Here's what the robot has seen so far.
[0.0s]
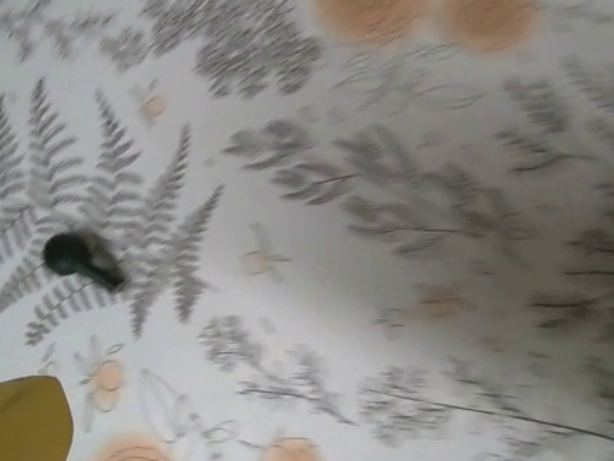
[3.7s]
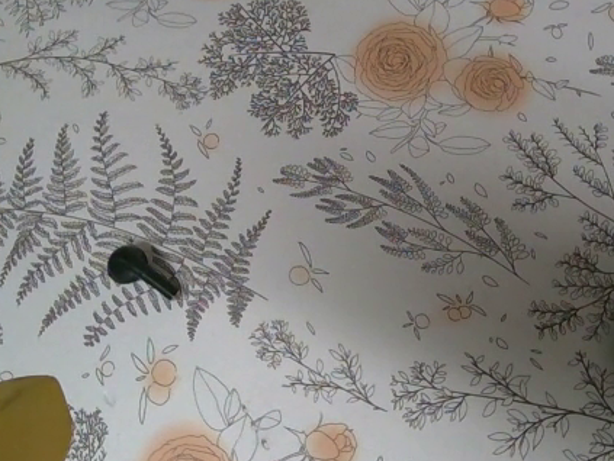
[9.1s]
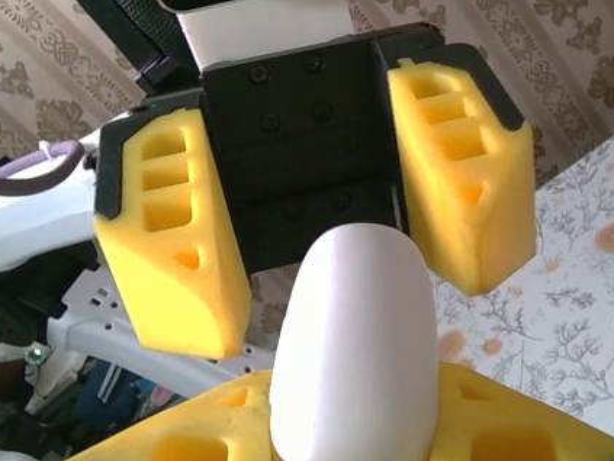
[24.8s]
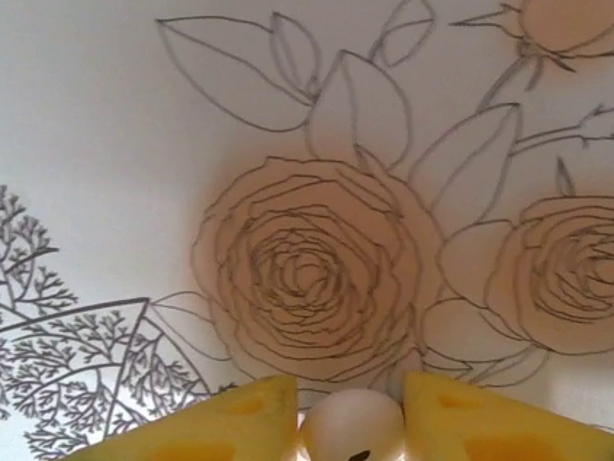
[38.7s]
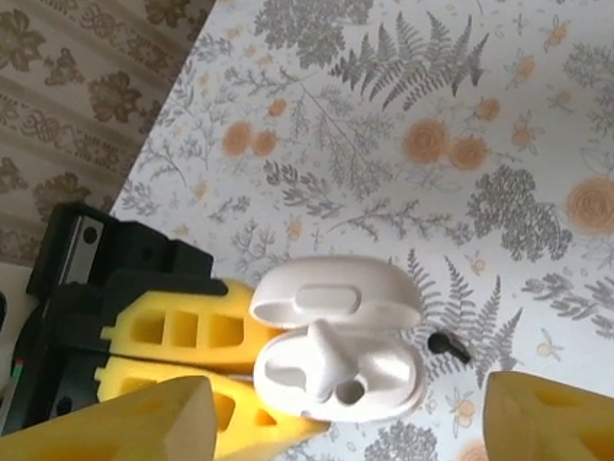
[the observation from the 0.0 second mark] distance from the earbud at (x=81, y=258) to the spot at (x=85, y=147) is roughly 0.046 m
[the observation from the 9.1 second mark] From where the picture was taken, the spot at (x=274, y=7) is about 0.165 m away.
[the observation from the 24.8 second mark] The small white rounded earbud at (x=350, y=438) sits 0.092 m from the camera.
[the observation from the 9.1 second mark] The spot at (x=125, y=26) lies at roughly 0.226 m from the camera.
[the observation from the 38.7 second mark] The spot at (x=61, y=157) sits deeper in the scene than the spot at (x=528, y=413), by 0.627 m.
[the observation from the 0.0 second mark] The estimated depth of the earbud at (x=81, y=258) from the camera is 0.210 m.
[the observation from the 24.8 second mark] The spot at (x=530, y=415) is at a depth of 0.074 m.
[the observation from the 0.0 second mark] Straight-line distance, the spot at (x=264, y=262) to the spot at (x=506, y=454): 0.096 m.
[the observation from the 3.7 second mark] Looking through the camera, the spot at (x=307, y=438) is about 0.221 m away.
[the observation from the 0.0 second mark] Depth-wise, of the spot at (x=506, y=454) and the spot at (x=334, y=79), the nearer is the spot at (x=506, y=454).
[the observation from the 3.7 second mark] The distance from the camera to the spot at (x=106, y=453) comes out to 0.235 m.
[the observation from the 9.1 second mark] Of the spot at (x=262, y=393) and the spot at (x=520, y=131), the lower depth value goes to the spot at (x=262, y=393).
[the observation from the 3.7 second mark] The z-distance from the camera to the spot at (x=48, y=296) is 0.254 m.
